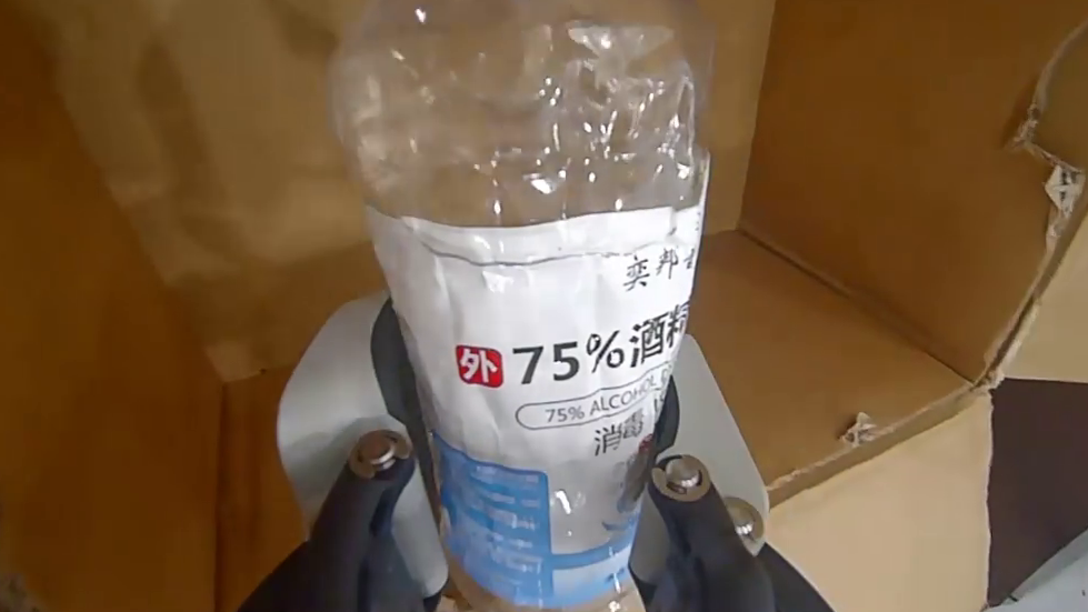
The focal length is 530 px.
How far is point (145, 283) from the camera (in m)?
0.184
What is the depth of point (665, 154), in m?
0.074
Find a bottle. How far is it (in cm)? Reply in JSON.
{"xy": [519, 87], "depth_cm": 6.7}
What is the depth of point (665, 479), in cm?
9.0
